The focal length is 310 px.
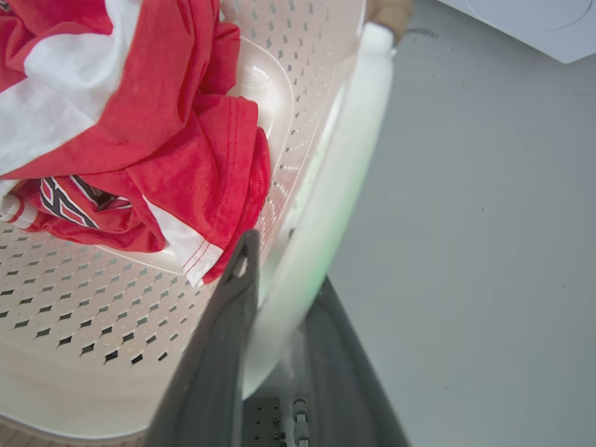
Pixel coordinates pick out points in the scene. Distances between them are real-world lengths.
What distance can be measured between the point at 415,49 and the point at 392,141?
0.407ft

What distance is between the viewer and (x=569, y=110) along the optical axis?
1.397 ft

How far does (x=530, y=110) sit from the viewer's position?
1.393 feet

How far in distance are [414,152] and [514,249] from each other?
0.597ft

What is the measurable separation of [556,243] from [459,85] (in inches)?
9.76

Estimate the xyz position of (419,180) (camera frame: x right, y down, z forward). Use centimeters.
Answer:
(15.9, -5.7, 42.0)

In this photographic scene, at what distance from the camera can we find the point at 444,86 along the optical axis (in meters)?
0.418

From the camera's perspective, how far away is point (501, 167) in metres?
0.426

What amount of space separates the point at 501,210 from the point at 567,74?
204 millimetres

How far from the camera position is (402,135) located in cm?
41.8

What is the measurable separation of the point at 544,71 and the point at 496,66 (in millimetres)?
64

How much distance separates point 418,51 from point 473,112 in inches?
4.28

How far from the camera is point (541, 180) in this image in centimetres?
43.0

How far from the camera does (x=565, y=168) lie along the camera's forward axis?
0.430 m

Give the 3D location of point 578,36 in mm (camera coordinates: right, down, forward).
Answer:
(304, -202, 340)

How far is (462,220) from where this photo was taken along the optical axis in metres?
0.418

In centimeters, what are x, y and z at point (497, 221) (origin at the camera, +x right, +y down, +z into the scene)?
(26.1, -0.3, 42.3)

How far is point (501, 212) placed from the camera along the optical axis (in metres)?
0.424
